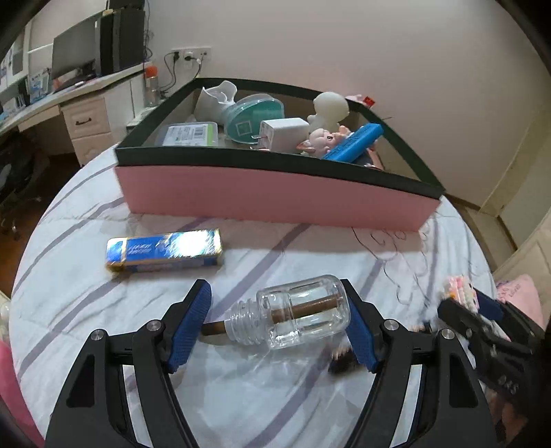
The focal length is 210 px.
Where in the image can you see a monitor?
(74, 58)

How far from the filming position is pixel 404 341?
5.9cm

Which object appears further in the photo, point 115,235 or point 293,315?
point 115,235

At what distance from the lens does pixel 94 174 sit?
16.1 cm

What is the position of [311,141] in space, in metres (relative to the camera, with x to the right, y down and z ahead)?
(0.042, -0.086, 0.200)

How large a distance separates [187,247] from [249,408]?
0.097 meters

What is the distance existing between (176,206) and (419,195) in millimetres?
196

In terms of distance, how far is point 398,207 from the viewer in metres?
0.155

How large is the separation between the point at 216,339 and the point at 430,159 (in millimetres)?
2085

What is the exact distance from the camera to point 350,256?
151 millimetres

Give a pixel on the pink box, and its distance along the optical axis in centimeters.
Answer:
[276, 192], 14.0 centimeters

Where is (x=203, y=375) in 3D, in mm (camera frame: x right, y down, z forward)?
(-34, 75, 84)

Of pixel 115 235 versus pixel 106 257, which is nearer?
pixel 106 257

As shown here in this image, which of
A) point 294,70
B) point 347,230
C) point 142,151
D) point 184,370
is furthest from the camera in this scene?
point 294,70

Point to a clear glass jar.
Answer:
[302, 315]

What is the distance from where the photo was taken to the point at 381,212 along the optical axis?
159 millimetres

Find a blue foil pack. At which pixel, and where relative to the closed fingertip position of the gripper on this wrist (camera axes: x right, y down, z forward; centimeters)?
(164, 246), offset (-6.3, -2.3, -1.4)

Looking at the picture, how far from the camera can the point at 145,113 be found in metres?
0.880

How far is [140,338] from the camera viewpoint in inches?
2.37

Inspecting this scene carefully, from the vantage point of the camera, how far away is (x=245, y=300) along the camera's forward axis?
11.6cm

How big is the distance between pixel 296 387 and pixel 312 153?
19.8 centimetres
